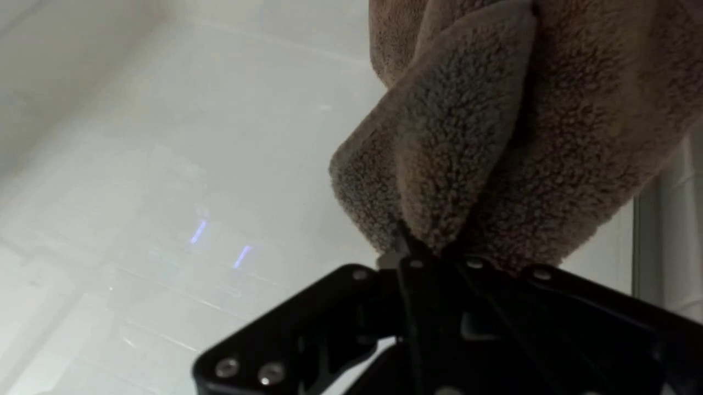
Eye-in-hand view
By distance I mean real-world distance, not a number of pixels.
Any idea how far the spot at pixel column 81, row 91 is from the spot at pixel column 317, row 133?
91.2 centimetres
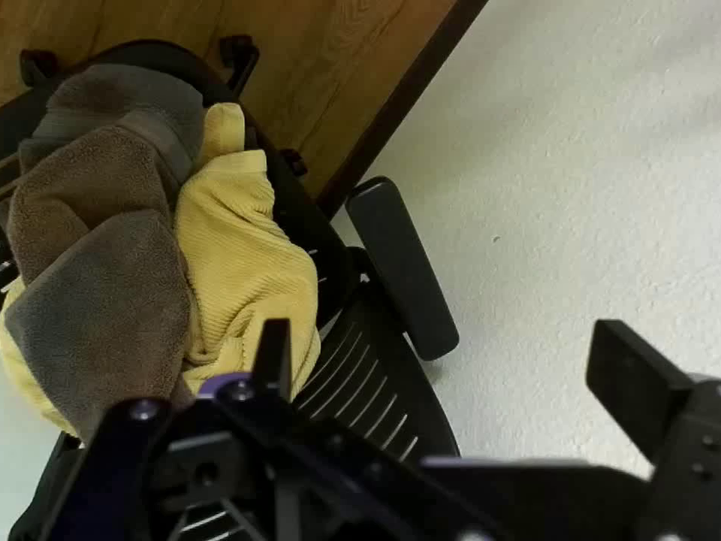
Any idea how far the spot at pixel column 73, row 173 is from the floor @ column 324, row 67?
78.3 centimetres
